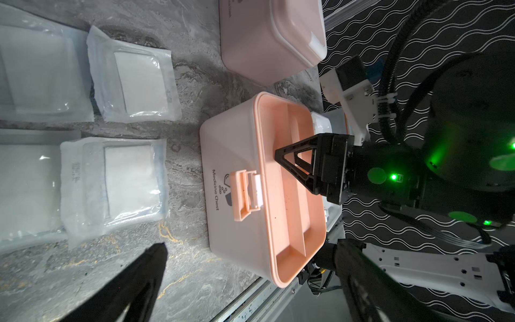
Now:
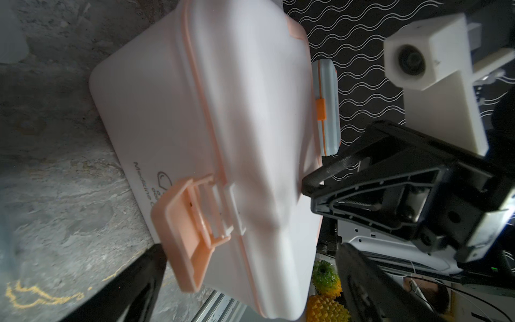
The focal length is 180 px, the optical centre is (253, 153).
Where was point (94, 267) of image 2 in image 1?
[189, 228]
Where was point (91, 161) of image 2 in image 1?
[194, 168]
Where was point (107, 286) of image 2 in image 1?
on the gripper
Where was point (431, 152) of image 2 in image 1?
moved
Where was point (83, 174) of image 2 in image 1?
[190, 174]
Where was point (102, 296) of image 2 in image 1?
on the gripper
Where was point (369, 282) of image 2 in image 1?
on the gripper
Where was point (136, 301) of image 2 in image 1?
on the gripper
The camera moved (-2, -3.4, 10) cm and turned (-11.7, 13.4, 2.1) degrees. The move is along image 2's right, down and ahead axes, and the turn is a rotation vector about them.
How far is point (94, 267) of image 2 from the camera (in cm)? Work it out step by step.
In image 1: (189, 228)
Lens distortion: small, but non-square pixels can throw off triangulation
Depth ≈ 14.9 cm
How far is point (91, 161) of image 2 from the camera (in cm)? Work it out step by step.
In image 1: (194, 168)
Lens distortion: small
Without the rotation = (194, 168) rotated by (11.7, -13.4, -2.1) degrees = (142, 134)
Disparity in x = 142 - 91 = 51 px
Pixels from centre = 142 - 253 = -111 px
Depth = (focal length · move right - pixels from centre · move ahead) / disparity = (180 · (-2) - (-111) · 10) / 51 = (-360 - (-1110)) / 51 = 750 / 51 = 14.7 cm
